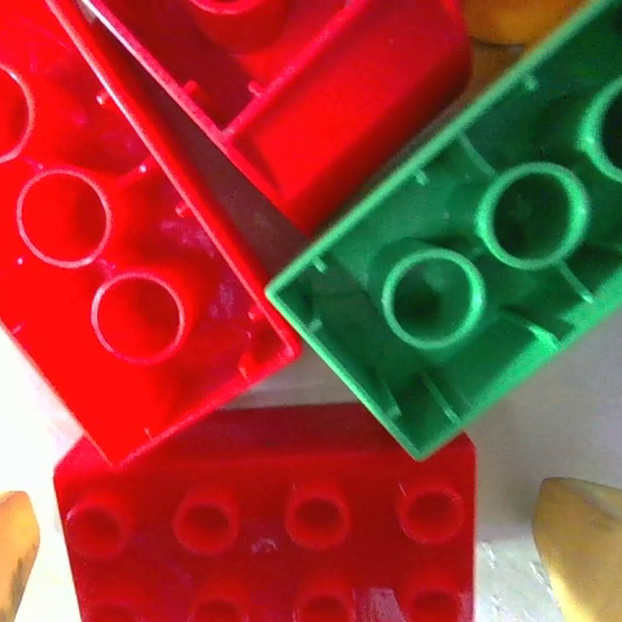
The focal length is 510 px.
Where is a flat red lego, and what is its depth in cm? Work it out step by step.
Location: (268, 539)
Opposite edges: (58, 513), (474, 513)
Size in the image = 474 - 58 = 416 px
Actual size ~ 6.5 cm
Depth = focal length * actual size / size in the image = 510 * 6.5 / 416 = 8.0 cm
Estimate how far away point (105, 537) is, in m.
0.080
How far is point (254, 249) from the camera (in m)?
0.085
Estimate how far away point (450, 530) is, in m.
0.076
